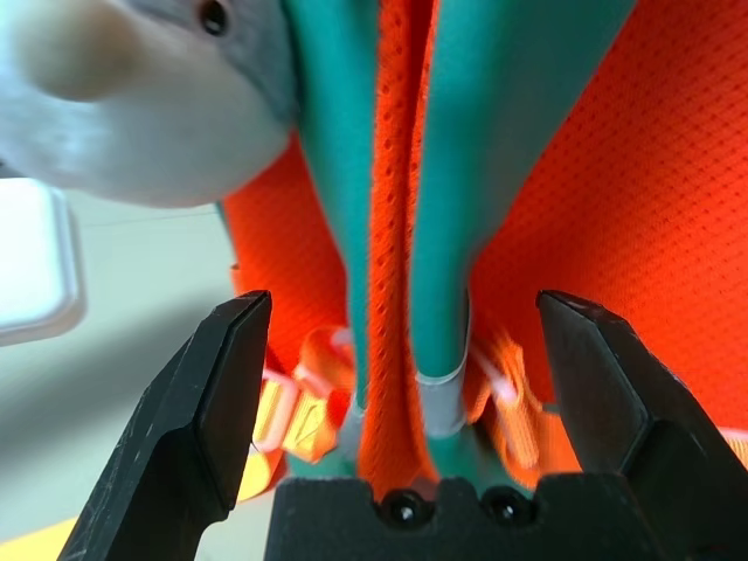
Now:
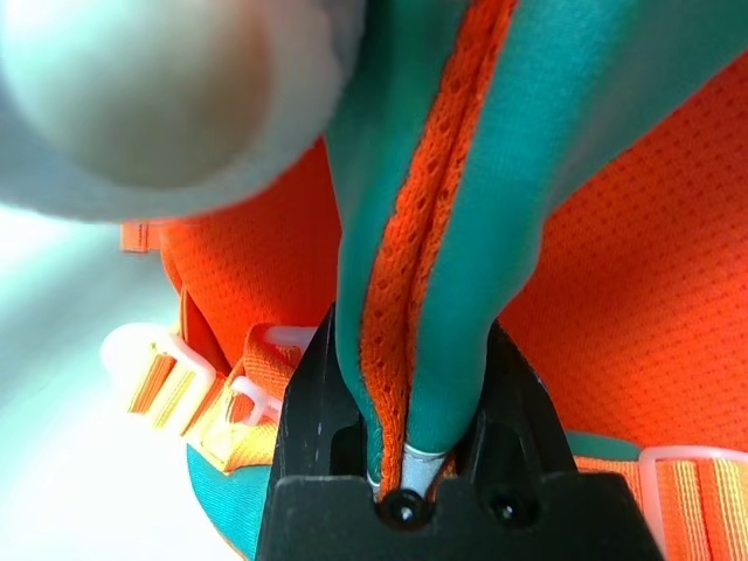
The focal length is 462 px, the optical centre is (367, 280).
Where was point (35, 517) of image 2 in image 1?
out of view
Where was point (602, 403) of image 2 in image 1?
out of view
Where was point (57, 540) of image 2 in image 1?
out of view
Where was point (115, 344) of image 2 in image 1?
out of view
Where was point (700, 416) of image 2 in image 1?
out of view
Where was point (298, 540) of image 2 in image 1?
on the gripper
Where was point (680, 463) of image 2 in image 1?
out of view
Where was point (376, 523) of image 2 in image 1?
on the gripper
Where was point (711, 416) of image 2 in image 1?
out of view
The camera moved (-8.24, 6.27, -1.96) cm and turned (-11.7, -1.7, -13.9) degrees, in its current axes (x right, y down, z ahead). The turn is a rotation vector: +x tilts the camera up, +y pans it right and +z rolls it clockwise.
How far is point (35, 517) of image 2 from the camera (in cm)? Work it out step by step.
In image 1: out of view, so can't triangulate
Depth by eye ≈ 19.2 cm
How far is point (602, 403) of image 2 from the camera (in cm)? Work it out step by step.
In image 1: out of view, so can't triangulate
Depth by eye ≈ 11.9 cm
